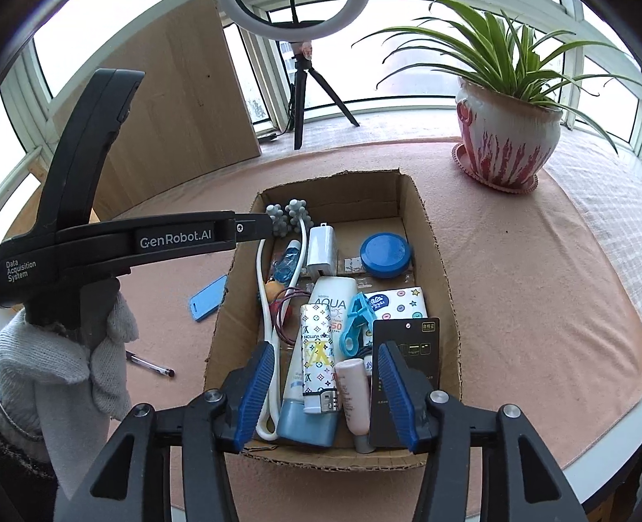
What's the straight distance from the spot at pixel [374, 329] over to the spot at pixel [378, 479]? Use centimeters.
Around 12.5 cm.
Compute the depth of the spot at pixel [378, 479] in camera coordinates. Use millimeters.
Its depth is about 139 mm.
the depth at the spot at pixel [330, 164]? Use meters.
Its depth is about 0.403 m.
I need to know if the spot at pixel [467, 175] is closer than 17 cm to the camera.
Nope
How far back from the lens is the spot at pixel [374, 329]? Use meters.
Estimated at 0.156 m.
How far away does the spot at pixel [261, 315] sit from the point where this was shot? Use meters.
Around 0.247 m.
